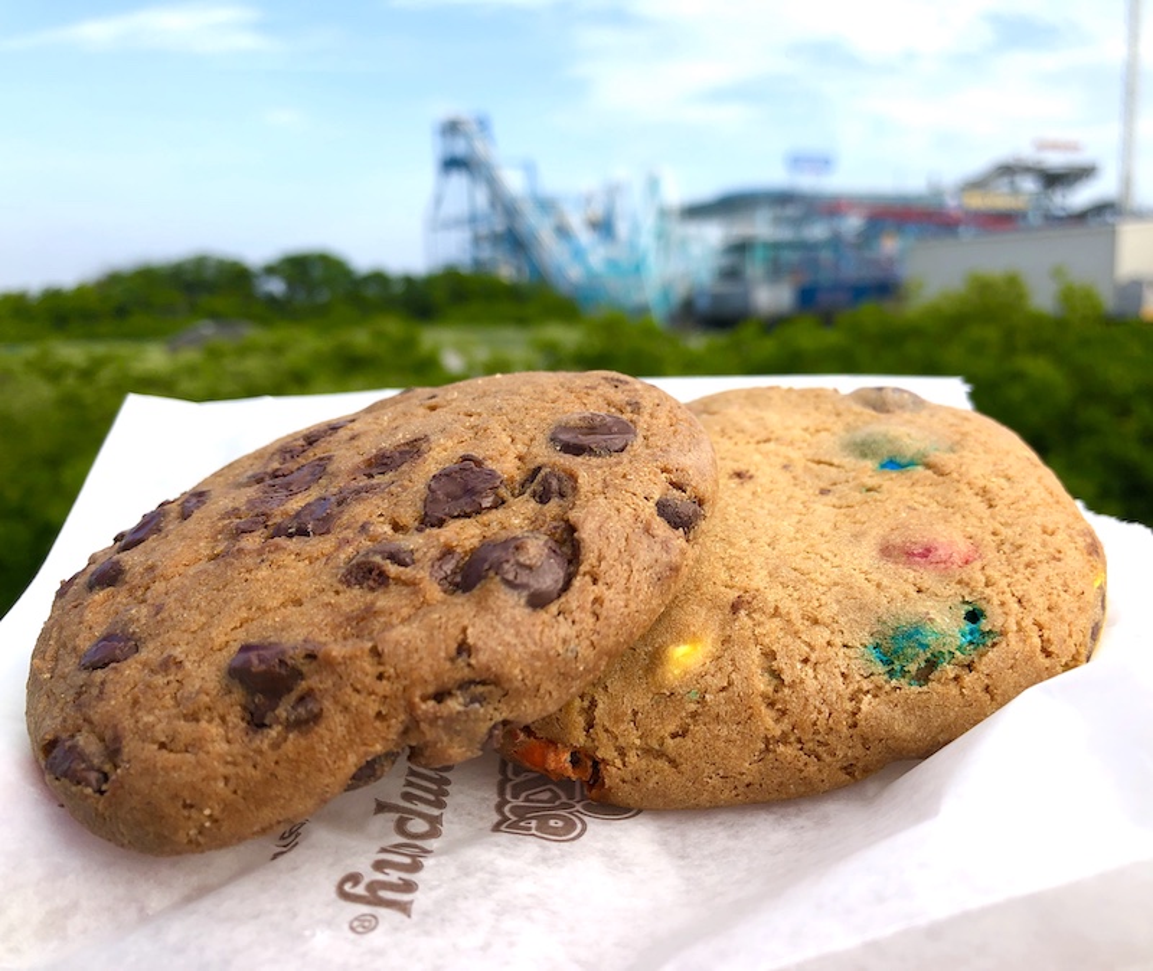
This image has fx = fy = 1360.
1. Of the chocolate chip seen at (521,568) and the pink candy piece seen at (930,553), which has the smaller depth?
Going with the chocolate chip.
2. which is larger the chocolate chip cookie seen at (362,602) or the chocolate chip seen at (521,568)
I think the chocolate chip cookie.
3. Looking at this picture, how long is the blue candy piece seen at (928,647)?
About 1.5 cm.
